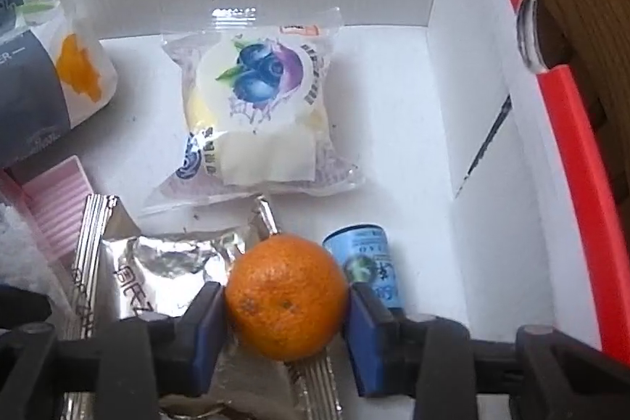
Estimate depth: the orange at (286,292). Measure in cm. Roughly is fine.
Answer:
13 cm
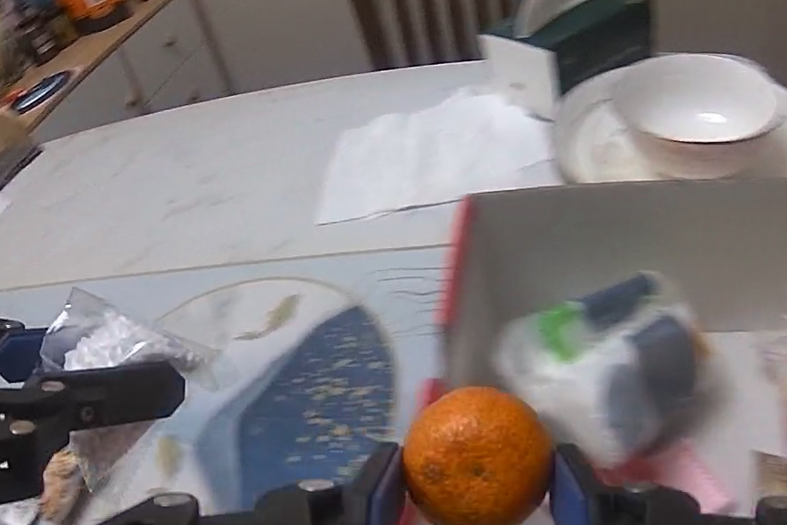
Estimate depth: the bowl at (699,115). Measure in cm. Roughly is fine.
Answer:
43 cm
